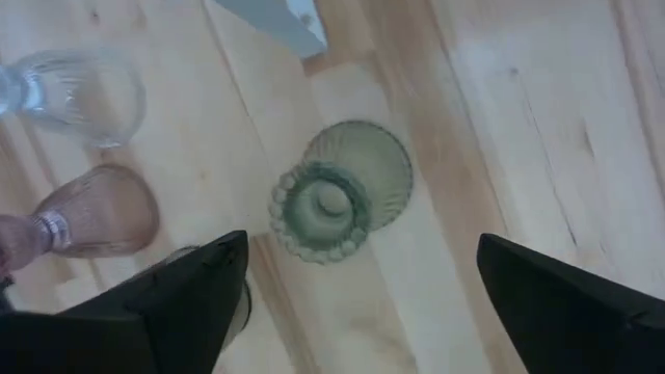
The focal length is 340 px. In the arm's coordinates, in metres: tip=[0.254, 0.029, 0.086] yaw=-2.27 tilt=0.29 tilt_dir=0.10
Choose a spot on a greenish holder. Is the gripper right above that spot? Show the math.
Greenish holder: at (338, 192)
Going straight down, the gripper lands at: (372, 229)
Gap right in the image ≈ -0.014 m
Gap up in the image ≈ 0.013 m
Image right, in the arm's axes = (cos(yaw), sin(yaw)) = (cos(-2.27), sin(-2.27)) = (-0.644, -0.765)
Image up, in the arm's axes = (-sin(yaw), cos(yaw)) = (0.765, -0.644)
Move = gap right * image right + gap up * image up = -0.014 * (-0.644, -0.765) + 0.013 * (0.765, -0.644) = (0.019, 0.002) m
Goal = tip + move = (0.254, 0.029) + (0.019, 0.002) = (0.273, 0.031) m
Length of the move = sqrt(0.019^2 + 0.002^2) = 0.019 m
Lined up (within 0.02 m)? 0.019 < 0.02, so yes
